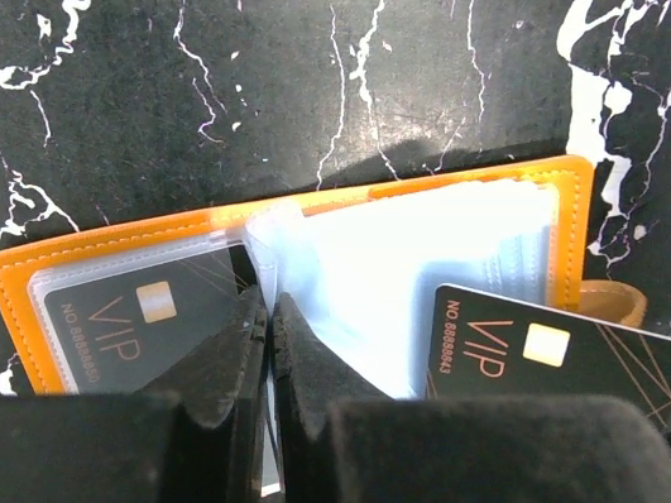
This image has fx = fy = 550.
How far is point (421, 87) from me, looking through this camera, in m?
0.138 m

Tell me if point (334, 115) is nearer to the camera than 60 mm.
no

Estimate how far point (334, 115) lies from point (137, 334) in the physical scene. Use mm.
77 mm

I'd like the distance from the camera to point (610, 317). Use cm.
16.5 cm

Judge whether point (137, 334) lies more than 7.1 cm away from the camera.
yes

